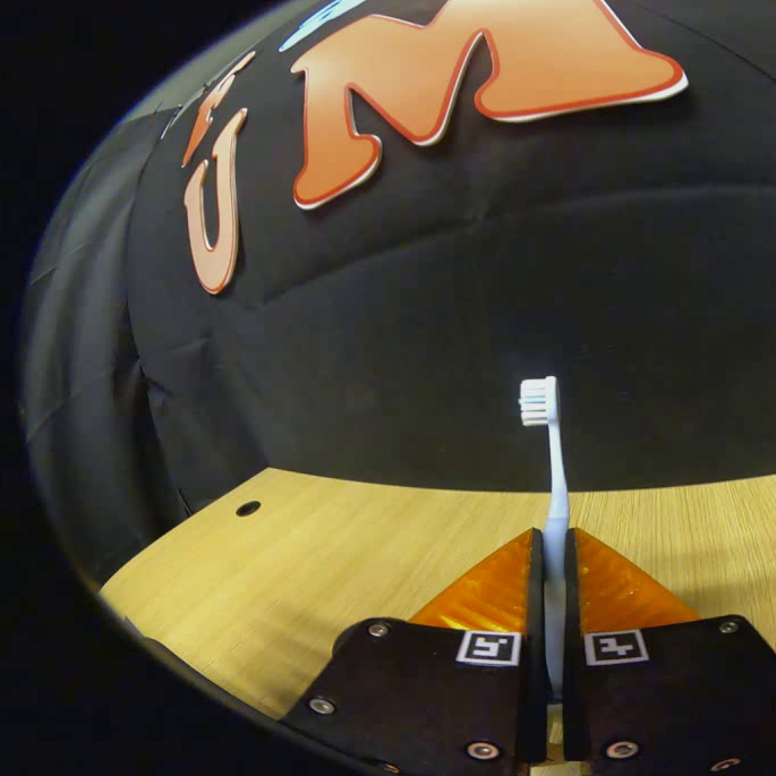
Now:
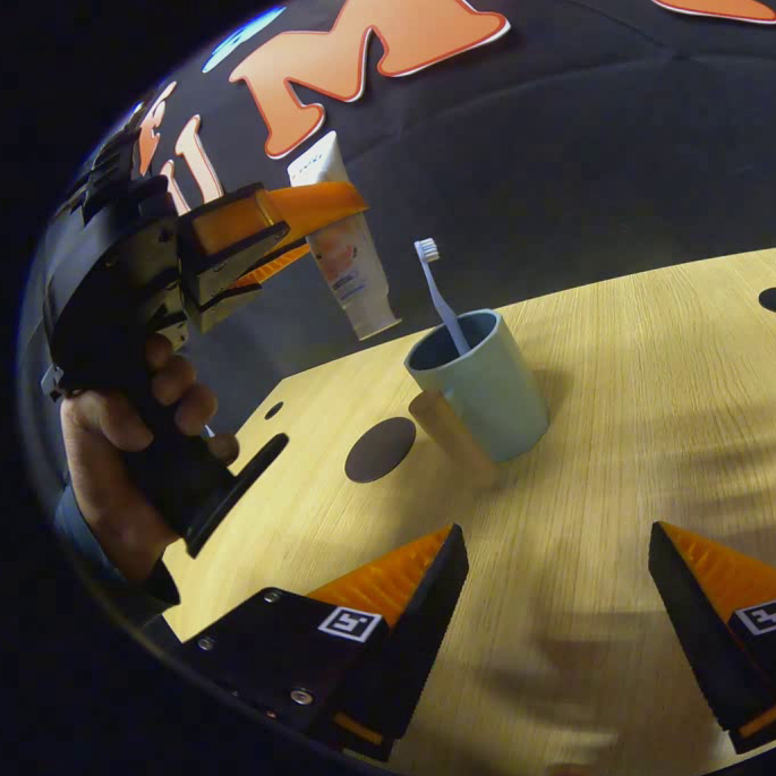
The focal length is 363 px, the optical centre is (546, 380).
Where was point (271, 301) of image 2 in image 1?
[264, 388]
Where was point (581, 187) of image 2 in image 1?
[714, 365]
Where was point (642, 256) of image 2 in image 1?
[752, 459]
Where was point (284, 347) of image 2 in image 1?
[279, 447]
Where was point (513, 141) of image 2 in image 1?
[644, 278]
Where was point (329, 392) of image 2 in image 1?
[307, 528]
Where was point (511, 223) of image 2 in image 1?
[602, 396]
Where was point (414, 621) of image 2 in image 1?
on the gripper
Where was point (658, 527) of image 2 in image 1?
out of view
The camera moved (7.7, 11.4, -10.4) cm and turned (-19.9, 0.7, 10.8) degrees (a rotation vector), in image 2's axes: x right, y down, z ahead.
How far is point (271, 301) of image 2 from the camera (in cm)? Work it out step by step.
Same point in image 1: (264, 388)
Lens distortion: too large to triangulate
Estimated depth ≈ 52.7 cm
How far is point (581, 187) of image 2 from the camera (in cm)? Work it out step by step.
Same point in image 1: (714, 365)
Lens distortion: too large to triangulate
Estimated depth ≈ 34.5 cm
